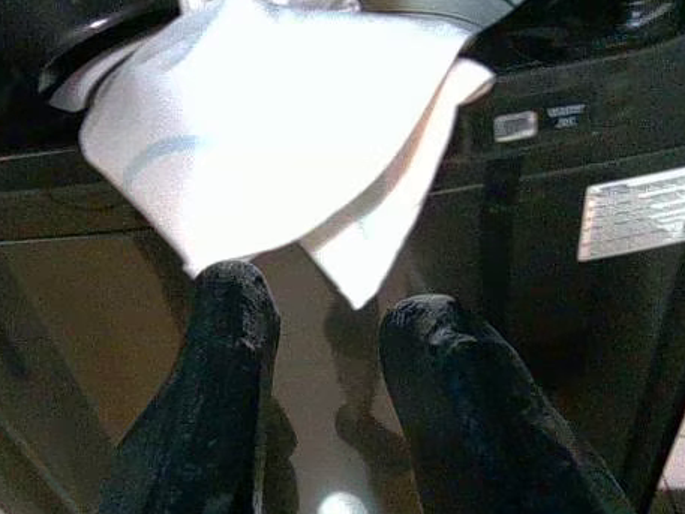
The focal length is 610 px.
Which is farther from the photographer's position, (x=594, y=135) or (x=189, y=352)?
(x=594, y=135)

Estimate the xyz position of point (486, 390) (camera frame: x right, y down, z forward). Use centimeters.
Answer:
(1.6, 1.5, 7.0)

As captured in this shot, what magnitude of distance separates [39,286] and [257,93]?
7.68 inches

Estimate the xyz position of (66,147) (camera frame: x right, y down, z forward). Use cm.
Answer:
(-14.2, -5.6, 30.1)

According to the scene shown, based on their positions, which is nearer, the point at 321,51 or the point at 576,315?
the point at 321,51

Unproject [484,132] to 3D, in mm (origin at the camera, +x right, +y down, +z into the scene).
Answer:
(63, -56, 283)

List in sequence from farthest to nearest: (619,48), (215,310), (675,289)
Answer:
(675,289) → (619,48) → (215,310)

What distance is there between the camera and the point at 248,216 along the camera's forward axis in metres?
0.271

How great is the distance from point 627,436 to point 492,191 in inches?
9.83

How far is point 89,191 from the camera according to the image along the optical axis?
31.2 cm

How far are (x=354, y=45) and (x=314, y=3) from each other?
157 mm

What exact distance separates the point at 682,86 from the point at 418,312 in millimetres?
234

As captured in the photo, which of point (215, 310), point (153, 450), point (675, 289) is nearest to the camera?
point (153, 450)

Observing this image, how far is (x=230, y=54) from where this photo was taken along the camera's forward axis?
0.936ft

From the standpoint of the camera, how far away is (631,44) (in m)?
0.263

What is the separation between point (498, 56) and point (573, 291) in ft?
0.452

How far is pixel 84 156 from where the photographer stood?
0.302 meters

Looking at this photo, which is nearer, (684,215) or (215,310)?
(215,310)

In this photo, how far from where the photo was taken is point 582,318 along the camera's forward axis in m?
0.357

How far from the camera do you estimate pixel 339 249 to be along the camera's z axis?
10.93 inches

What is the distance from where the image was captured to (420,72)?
0.807 feet

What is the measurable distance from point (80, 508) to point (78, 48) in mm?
541

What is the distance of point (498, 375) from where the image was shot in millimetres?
72
